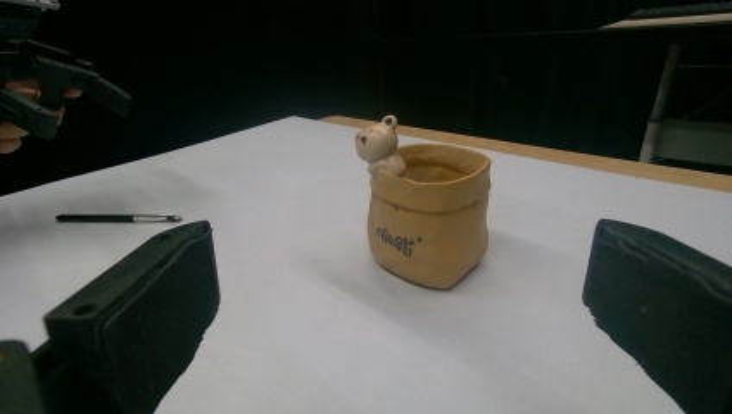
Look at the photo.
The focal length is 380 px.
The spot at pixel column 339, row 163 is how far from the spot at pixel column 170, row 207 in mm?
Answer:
Between the spot at pixel column 170, row 207 and the spot at pixel column 339, row 163, the distance is 210mm.
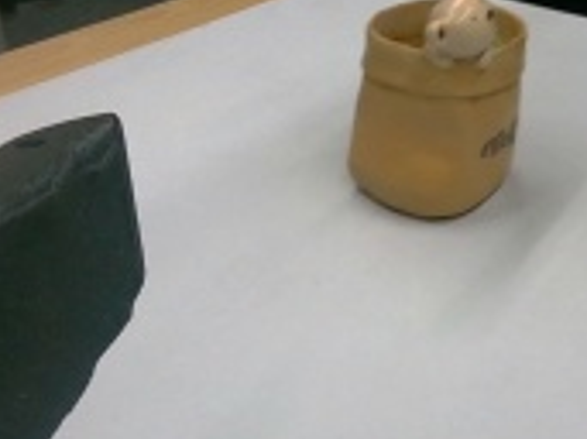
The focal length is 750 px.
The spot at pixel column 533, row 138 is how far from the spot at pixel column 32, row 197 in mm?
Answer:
Between the spot at pixel column 32, row 197 and the spot at pixel column 533, row 138, the distance is 368mm.
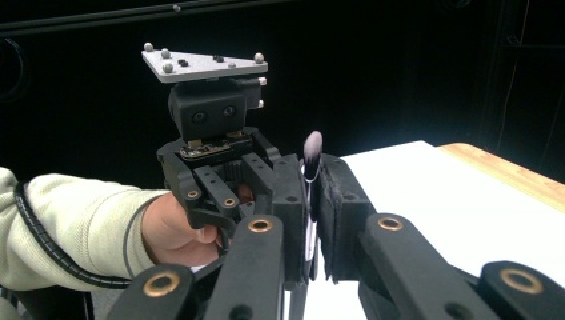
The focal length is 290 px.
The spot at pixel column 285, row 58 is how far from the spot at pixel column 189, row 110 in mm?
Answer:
Between the spot at pixel column 189, row 110 and the spot at pixel column 285, row 58, the distance is 1071mm.
